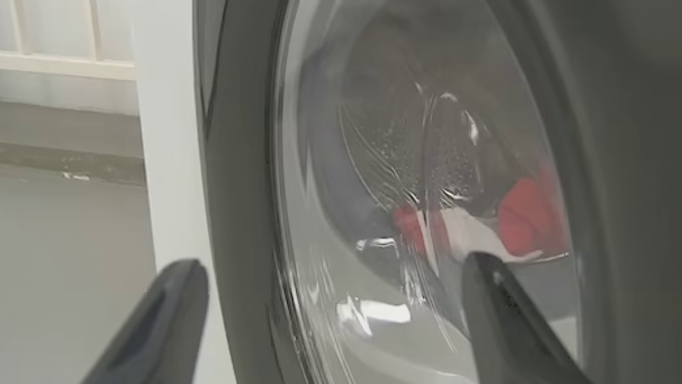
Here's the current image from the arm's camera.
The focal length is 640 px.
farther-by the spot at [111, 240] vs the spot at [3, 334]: 281 mm.
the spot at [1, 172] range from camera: 1580 mm.
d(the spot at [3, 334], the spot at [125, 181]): 584 mm.
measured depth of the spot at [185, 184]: 530 mm.
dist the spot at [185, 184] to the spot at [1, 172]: 1265 mm.
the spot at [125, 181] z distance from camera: 1527 mm.
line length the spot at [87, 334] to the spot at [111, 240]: 314 mm.
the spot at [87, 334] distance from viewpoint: 998 mm.
